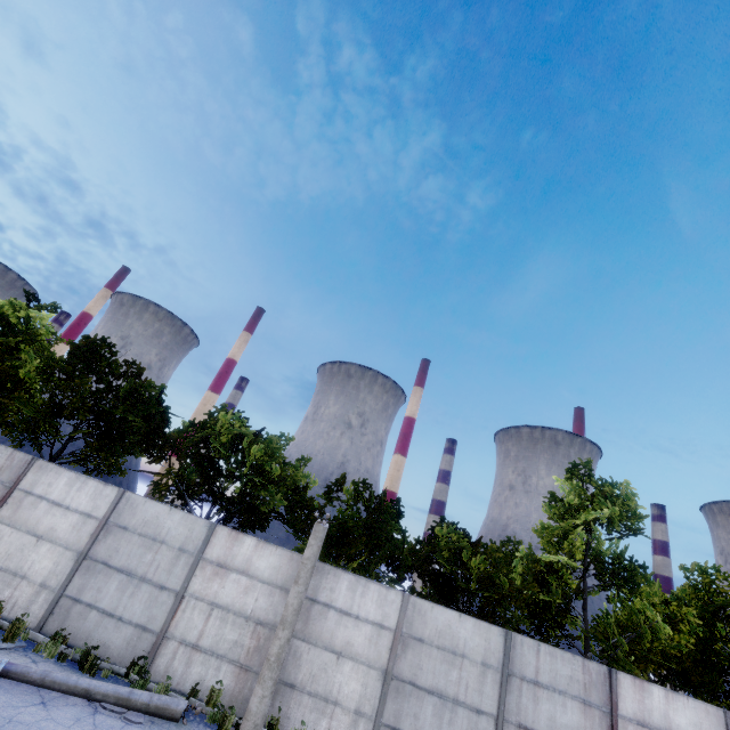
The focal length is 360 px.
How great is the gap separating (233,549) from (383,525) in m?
5.88

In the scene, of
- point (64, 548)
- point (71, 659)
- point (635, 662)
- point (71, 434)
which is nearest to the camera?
point (71, 659)

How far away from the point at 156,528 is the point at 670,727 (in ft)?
47.9

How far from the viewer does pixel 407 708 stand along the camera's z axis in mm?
9086

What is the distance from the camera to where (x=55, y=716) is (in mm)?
6684

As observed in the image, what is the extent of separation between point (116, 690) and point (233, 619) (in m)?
2.70

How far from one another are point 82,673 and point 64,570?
2829mm

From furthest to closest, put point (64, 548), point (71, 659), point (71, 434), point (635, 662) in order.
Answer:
1. point (71, 434)
2. point (635, 662)
3. point (64, 548)
4. point (71, 659)

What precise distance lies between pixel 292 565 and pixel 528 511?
8094 centimetres

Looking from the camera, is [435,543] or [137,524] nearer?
[137,524]

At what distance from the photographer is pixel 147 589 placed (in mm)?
9938

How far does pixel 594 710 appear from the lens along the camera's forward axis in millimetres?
9391

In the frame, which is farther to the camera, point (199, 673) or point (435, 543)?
point (435, 543)

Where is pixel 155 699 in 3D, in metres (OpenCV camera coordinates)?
(-4.46, 7.13, 7.78)

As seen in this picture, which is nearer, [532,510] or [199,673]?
[199,673]

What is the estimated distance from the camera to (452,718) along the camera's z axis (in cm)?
905

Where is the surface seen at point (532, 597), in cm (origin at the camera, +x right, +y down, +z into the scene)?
(564, 784, 1233)

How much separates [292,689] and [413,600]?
12.0 ft

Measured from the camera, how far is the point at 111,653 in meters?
9.27

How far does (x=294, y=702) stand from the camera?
9016mm

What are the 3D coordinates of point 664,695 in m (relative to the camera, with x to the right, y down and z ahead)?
(7.88, 8.69, 9.60)

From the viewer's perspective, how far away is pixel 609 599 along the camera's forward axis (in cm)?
1293

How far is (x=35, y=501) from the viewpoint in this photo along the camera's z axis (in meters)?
10.8
